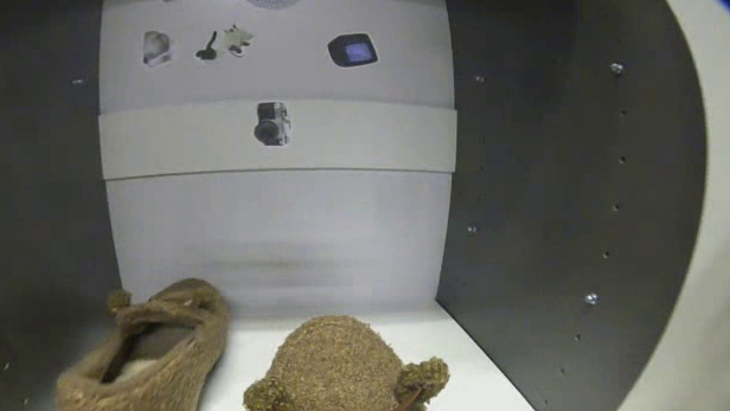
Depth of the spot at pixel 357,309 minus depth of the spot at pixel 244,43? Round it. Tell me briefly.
It's 0.07 m deeper.

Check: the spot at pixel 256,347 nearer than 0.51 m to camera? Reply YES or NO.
YES

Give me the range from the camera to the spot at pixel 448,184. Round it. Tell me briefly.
Its depth is about 0.40 m.

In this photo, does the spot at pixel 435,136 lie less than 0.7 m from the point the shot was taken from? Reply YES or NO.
YES

